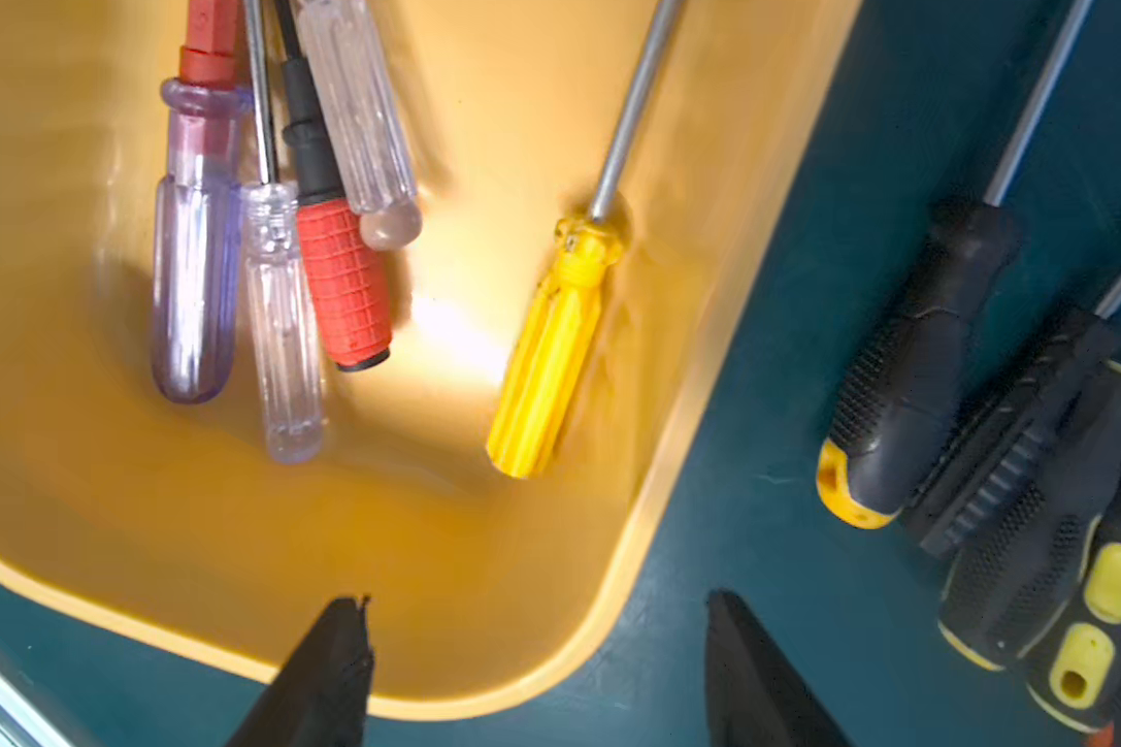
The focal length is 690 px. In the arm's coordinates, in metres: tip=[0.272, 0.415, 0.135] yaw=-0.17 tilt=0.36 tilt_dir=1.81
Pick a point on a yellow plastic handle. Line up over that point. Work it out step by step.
Yellow plastic handle: pixel (555, 358)
Where the gripper would land: (570, 424)
Gap right in the image ≈ -0.004 m
Gap up in the image ≈ 0.018 m
Image right, in the arm's axes = (cos(yaw), sin(yaw)) = (cos(-0.17), sin(-0.17)) = (0.986, -0.169)
Image up, in the arm's axes = (-sin(yaw), cos(yaw)) = (0.169, 0.986)
Move = gap right · image right + gap up · image up = -0.004 · (0.986, -0.169) + 0.018 · (0.169, 0.986) = (-0.001, 0.018) m
Goal = tip + move = (0.272, 0.415) + (-0.001, 0.018) = (0.271, 0.433) m
Length of the move = √((-0.001)² + 0.018²) = 0.018 m
Lined up already (within 0.02 m)? 0.018 < 0.02, so yes
